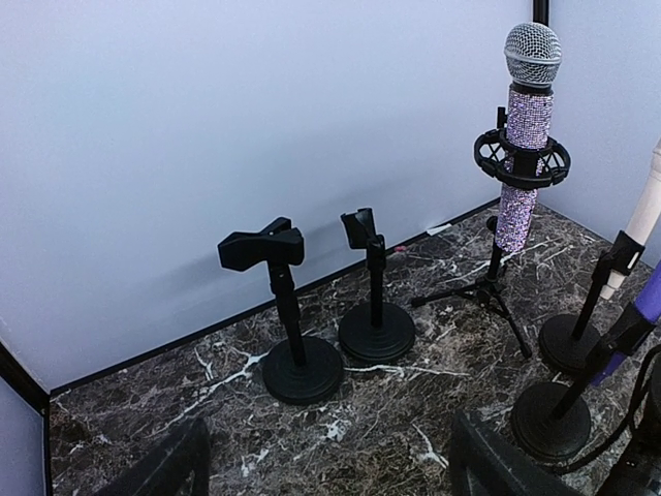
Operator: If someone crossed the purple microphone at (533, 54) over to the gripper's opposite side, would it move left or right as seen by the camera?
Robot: left
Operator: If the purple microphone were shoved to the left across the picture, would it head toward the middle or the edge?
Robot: the middle
